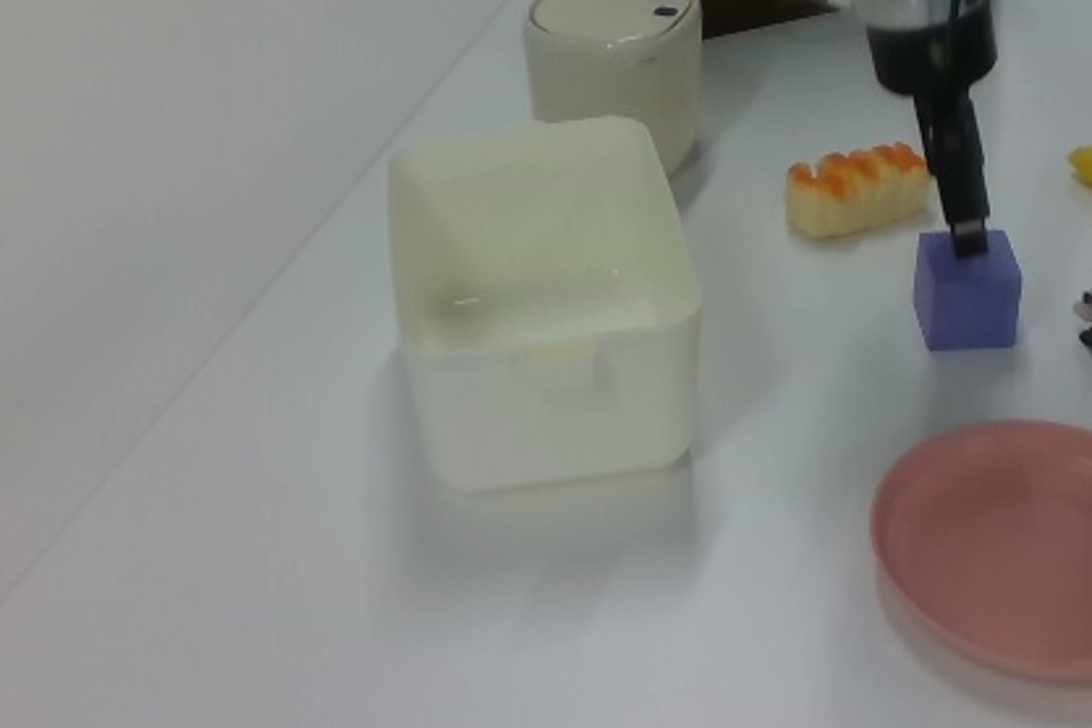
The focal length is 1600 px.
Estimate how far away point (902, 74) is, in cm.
96.2
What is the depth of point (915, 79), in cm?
96.0
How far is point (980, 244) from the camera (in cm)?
100.3
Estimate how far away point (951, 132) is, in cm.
95.5
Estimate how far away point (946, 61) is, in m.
0.947
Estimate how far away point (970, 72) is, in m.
0.955
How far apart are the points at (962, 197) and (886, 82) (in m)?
0.085
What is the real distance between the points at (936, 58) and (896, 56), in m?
0.023
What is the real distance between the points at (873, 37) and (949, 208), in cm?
11.3
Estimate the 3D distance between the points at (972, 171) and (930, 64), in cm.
6.9
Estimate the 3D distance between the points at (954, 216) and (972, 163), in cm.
3.7
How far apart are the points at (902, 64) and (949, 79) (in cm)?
2.9
